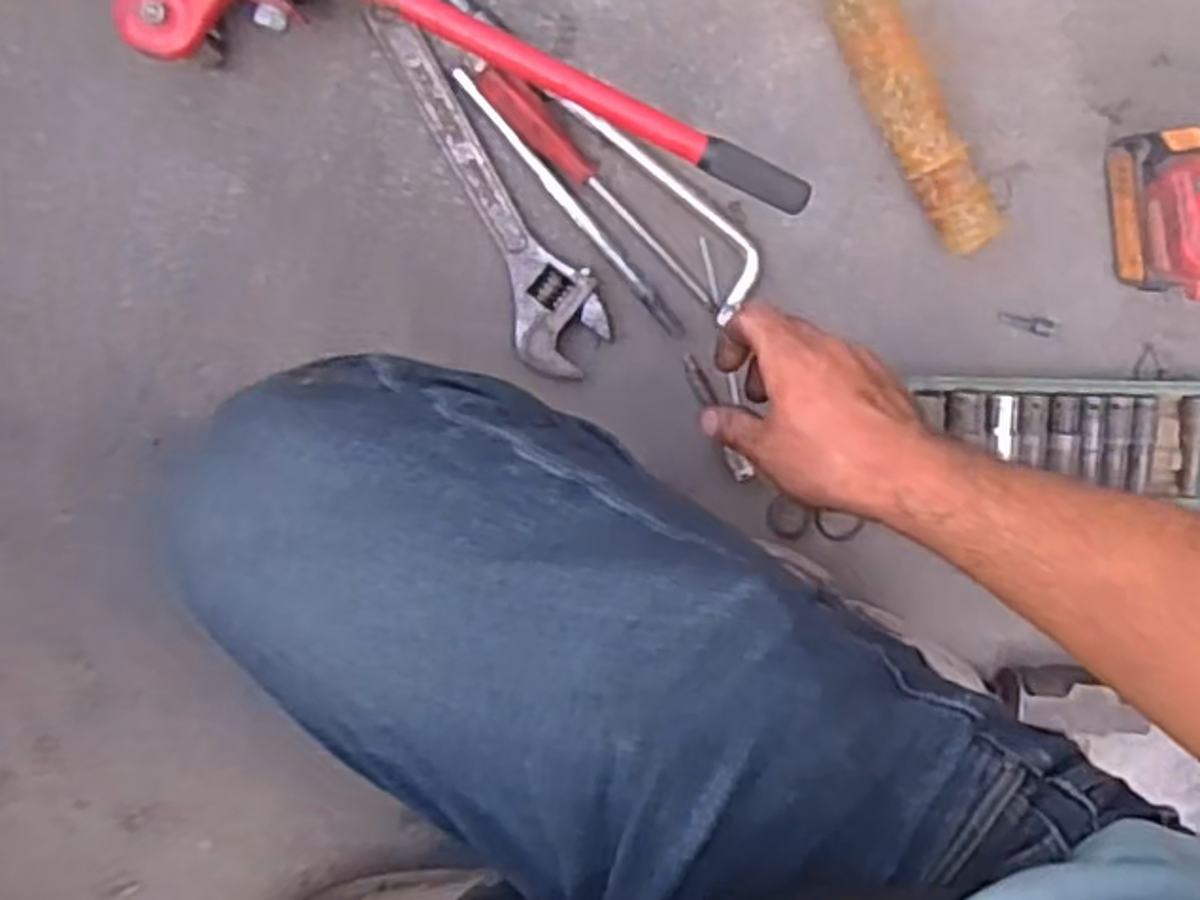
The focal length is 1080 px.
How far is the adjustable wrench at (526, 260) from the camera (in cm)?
74.2
